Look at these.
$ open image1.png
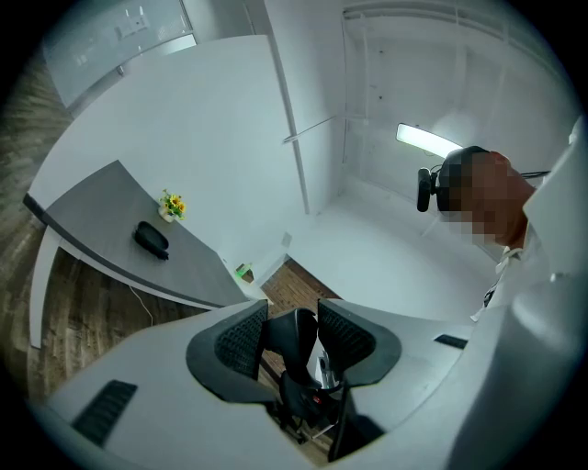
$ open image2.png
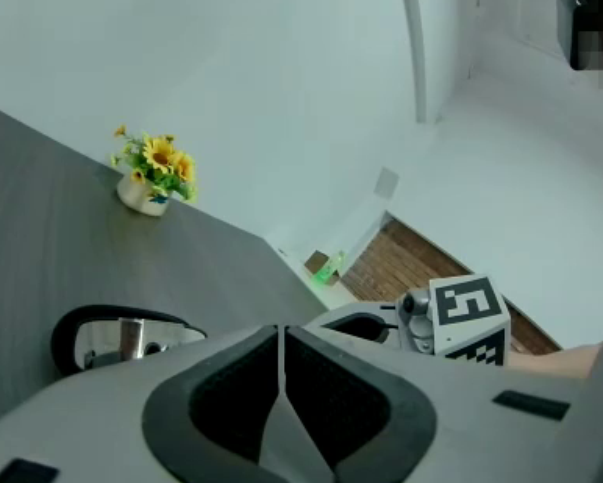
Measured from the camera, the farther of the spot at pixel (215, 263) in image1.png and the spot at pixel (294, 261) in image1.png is the spot at pixel (294, 261) in image1.png.
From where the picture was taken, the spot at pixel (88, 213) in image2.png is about 0.3 meters away.
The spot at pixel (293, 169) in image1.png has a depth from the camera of 1.5 meters.
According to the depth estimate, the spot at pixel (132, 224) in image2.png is 0.4 meters from the camera.
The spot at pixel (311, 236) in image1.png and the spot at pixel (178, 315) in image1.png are 2.0 meters apart.
